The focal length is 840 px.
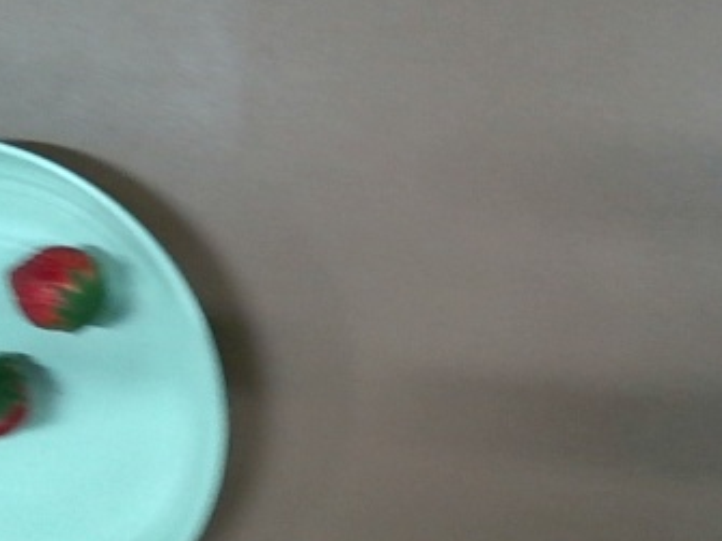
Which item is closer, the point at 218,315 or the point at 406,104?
the point at 406,104

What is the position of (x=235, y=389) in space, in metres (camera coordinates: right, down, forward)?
(-0.048, 0.047, 0.328)

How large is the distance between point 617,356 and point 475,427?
6.1 cm

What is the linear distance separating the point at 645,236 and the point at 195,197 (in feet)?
0.55

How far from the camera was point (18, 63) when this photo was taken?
31.5 centimetres

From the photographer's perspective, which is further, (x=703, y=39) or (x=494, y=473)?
(x=494, y=473)

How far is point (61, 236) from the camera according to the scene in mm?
319

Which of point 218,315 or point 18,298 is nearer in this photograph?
point 18,298

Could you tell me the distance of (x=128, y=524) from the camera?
332 mm

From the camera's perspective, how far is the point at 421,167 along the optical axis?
305 mm

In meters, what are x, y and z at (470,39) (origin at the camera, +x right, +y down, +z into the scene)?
(0.039, -0.081, 0.296)

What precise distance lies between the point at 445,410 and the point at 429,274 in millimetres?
53

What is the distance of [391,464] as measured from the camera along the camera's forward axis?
0.33 meters

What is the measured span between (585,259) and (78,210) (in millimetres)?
187

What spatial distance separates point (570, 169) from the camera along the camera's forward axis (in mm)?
300

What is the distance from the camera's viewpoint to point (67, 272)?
300mm

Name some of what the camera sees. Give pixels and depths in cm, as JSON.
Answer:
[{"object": "plate", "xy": [171, 483], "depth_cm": 32.5}]

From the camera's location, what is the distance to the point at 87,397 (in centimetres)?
33.0
